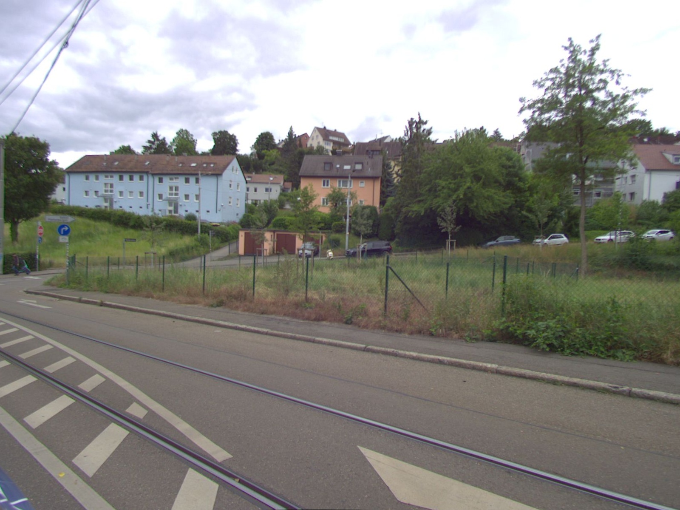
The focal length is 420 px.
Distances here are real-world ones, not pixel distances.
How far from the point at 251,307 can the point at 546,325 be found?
7.30 meters

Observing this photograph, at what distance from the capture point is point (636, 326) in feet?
22.8

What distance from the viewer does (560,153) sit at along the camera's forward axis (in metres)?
32.1

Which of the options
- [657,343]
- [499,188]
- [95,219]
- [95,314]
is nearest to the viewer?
[657,343]

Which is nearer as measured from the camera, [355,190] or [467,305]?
[467,305]

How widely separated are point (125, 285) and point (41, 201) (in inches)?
1676

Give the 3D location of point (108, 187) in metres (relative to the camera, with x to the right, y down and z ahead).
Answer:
(-40.38, -11.49, 72.08)

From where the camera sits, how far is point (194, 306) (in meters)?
13.0

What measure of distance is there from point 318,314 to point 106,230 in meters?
55.0

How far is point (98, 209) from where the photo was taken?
2456 inches

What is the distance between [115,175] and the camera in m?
71.7

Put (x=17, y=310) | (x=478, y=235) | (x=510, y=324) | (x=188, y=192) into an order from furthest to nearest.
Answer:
(x=188, y=192) → (x=478, y=235) → (x=17, y=310) → (x=510, y=324)

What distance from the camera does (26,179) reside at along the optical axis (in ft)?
151

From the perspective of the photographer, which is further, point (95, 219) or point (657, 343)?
point (95, 219)

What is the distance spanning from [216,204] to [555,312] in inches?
2595

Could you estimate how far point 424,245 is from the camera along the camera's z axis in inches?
1825

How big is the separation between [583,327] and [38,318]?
40.0 ft

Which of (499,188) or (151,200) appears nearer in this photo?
(499,188)

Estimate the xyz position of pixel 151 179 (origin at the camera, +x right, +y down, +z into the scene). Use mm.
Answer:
(-31817, -12324, 70023)

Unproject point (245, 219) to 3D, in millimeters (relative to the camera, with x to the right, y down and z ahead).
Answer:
(-15362, -5619, 67863)

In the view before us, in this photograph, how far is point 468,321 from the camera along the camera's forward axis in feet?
27.3

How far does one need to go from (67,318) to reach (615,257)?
3767cm

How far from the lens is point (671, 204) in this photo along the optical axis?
5772cm
